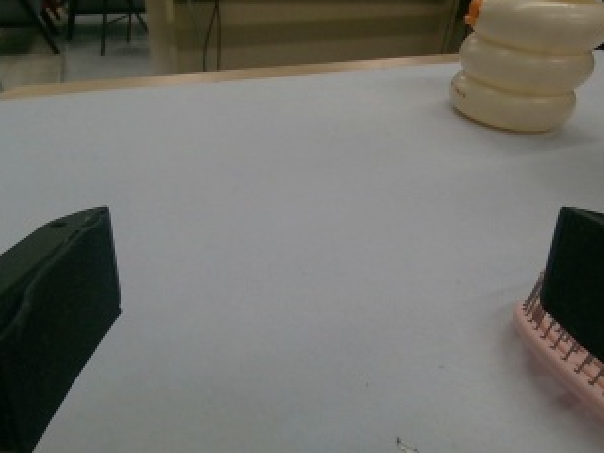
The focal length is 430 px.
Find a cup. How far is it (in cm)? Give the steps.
Position in the image: (531, 60)
Edge pixels: (461, 45), (591, 73)
Apparent span = √((591 - 461)² + (73 - 45)²) = 133 px
Physical span ≈ 10.1 cm
Depth = focal length · physical span / apparent span = 430 · 10.1 / 133 = 32.7 cm
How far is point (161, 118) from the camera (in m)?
0.348
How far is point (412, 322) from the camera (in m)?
0.183
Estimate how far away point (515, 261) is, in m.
0.221
